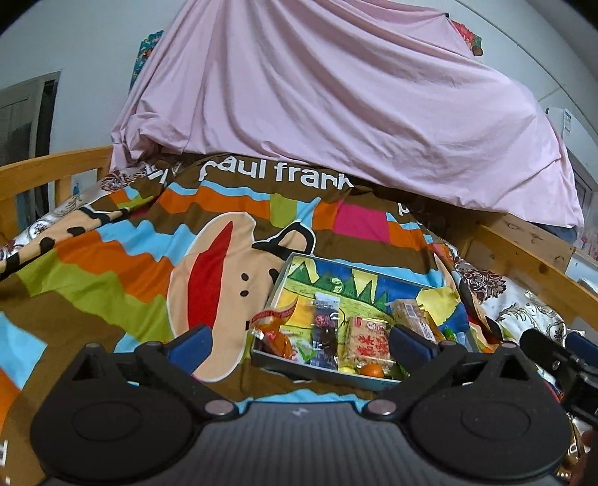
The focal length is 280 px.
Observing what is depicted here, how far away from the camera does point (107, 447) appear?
3.7 cm

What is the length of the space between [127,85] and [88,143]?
11.61 inches

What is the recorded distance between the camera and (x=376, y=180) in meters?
0.690

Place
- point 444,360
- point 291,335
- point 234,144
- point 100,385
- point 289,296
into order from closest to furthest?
point 100,385, point 444,360, point 291,335, point 289,296, point 234,144

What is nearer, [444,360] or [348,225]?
[444,360]

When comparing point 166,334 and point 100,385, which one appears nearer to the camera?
point 100,385

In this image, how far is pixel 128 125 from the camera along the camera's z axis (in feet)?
1.974

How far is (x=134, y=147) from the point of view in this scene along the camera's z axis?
1.995 ft

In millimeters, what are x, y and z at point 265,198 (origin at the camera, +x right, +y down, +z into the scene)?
(-75, -131, 579)

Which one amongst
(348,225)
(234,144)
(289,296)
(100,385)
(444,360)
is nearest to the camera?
(100,385)

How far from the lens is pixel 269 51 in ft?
2.197

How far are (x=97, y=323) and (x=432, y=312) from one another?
0.540 metres

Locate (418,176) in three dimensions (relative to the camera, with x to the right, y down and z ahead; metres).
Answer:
(0.315, -0.223, 0.673)

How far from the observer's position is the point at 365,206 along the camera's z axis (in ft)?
2.110

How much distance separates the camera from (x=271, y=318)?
12.44 inches

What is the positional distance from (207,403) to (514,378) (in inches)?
3.80

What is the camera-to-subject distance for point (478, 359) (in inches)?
3.12

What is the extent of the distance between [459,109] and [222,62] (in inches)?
28.61

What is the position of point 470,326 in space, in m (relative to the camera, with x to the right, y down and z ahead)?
(0.300, 0.118, 0.414)

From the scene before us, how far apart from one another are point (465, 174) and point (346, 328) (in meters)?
0.561

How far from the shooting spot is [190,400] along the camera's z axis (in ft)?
0.200

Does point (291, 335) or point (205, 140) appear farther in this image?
point (205, 140)

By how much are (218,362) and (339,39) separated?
2.819 feet
